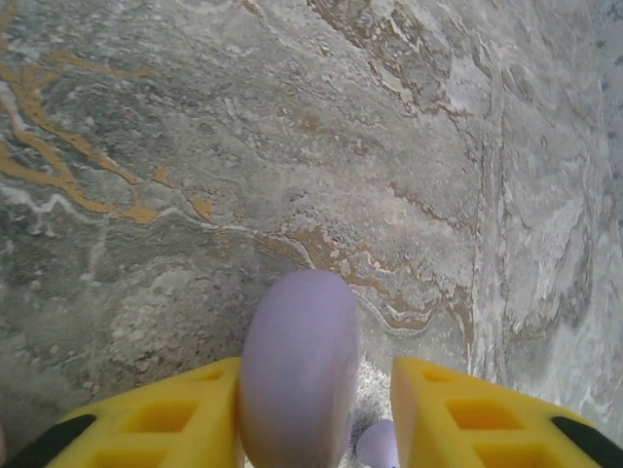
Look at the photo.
> From the camera, how far is the lilac case at (298,376)? Answer in a sentence.
I'd estimate 7.1 centimeters.
> Give the depth of the spot at pixel (245,359) relative to the camera. Tell me briefly.
Depth: 7.7 centimeters.
> Work out which of the spot at pixel (320,207) and the spot at pixel (183,128) is closer to the camera. Tell me briefly.
the spot at pixel (183,128)
